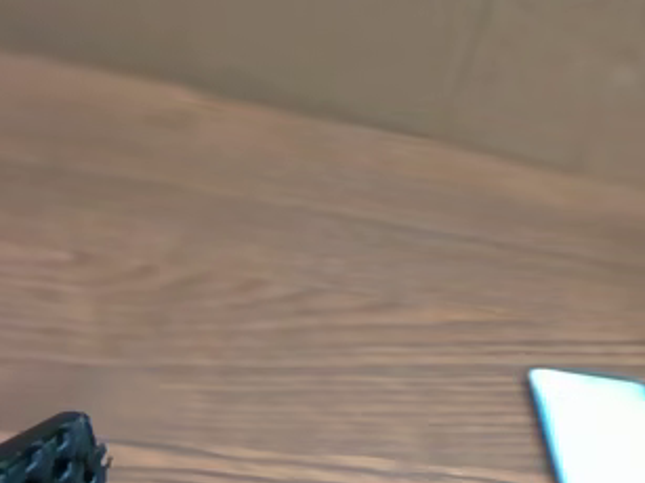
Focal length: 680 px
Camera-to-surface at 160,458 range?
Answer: 29.6 centimeters
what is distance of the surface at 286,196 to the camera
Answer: 48.9 centimeters
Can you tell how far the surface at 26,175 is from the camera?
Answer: 44.3 centimeters
